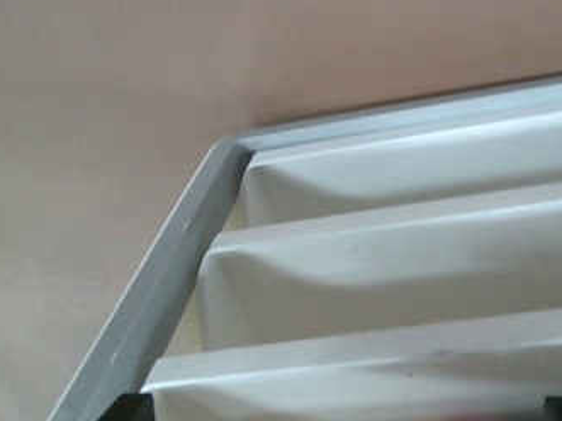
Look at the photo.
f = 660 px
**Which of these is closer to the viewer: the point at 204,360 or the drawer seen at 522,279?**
point at 204,360

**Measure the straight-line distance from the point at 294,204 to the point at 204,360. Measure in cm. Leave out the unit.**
13

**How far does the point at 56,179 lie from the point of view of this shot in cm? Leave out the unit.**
38

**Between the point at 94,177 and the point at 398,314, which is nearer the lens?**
point at 398,314

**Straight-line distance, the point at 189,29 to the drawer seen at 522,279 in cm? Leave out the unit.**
19

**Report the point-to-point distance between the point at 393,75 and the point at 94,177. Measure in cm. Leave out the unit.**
17

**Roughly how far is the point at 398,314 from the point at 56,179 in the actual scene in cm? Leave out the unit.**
21

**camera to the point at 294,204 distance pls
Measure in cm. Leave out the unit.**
32

